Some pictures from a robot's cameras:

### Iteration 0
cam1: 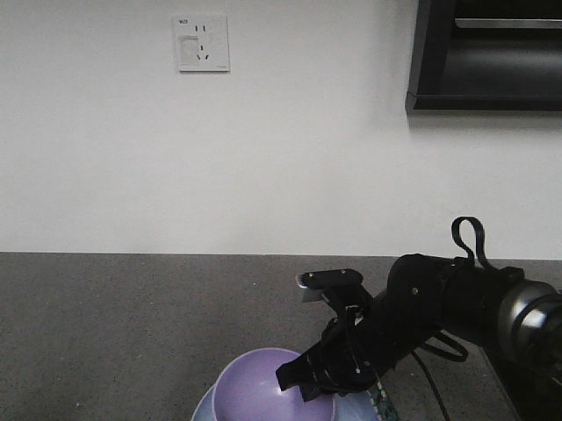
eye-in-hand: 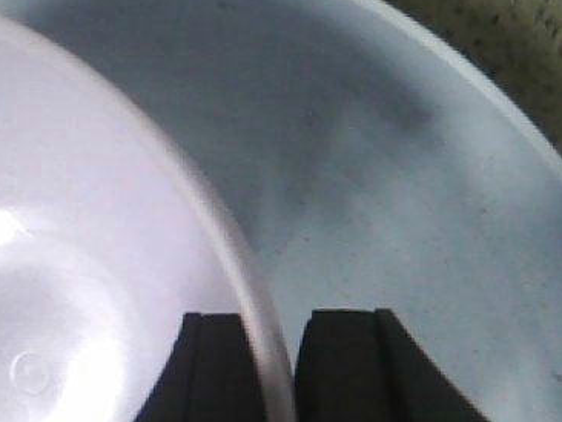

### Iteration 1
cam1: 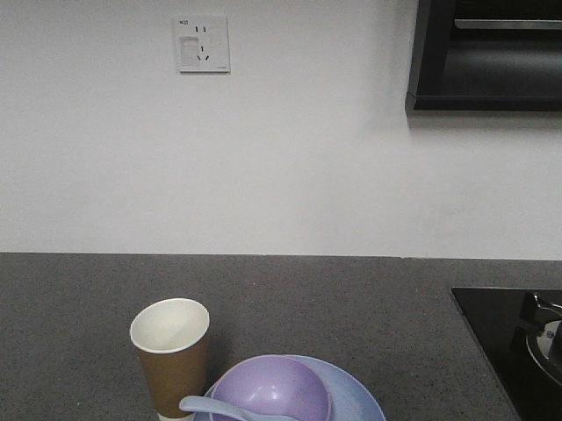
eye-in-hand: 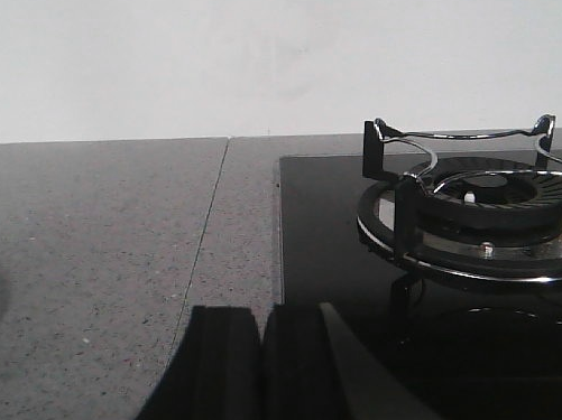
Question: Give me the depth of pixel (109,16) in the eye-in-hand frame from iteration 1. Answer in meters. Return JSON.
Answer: {"result_m": 0.630}

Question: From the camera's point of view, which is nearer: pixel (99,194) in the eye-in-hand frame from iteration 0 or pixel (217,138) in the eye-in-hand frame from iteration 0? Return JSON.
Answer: {"result": "pixel (99,194) in the eye-in-hand frame from iteration 0"}

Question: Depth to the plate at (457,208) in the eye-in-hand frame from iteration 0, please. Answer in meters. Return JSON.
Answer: {"result_m": 0.161}

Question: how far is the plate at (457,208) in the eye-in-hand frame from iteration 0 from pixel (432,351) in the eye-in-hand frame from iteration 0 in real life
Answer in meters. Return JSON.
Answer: {"result_m": 0.031}

